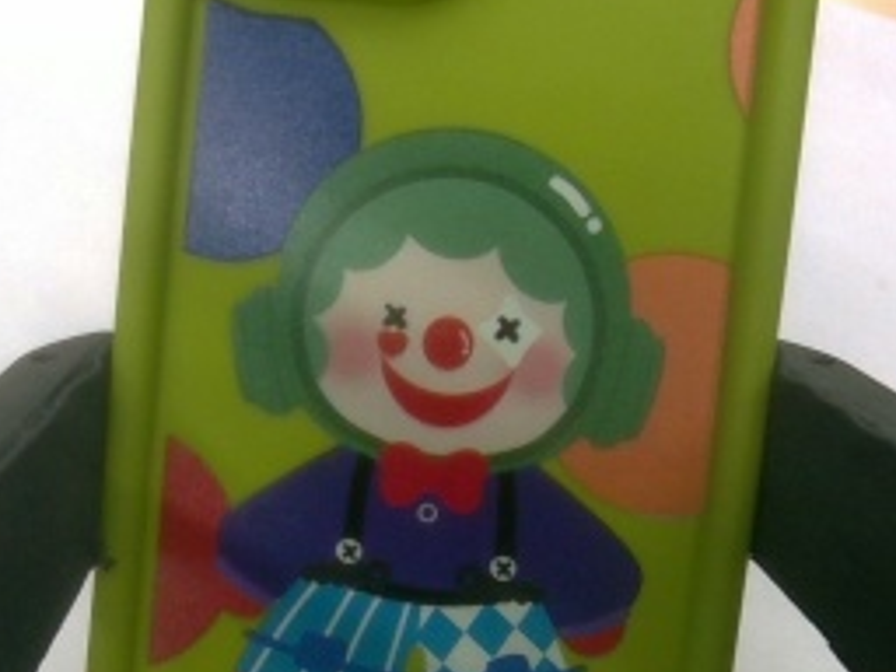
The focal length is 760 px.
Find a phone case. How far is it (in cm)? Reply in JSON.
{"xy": [470, 117], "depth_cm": 7.8}
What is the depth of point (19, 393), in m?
0.074
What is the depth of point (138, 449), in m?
0.082
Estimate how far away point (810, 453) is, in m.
0.075
